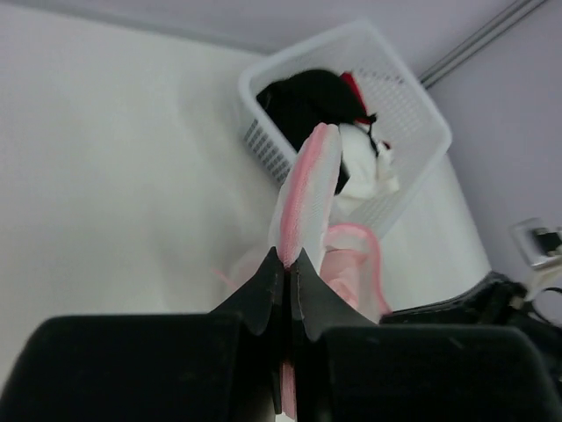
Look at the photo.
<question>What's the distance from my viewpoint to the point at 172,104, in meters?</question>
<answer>The depth is 0.46 meters.</answer>
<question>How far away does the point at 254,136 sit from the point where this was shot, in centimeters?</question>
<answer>I'd estimate 45 centimeters.</answer>
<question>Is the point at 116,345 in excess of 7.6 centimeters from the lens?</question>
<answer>no</answer>
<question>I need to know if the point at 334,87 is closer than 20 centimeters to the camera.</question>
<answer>no</answer>
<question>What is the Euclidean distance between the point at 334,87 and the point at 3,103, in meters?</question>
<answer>Just about 0.39 meters.</answer>
